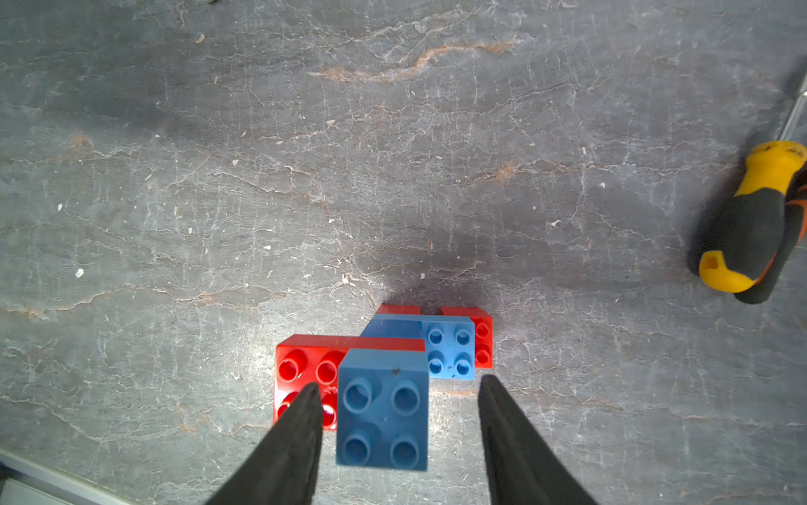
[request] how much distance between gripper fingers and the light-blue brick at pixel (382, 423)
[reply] It measures 7 millimeters.
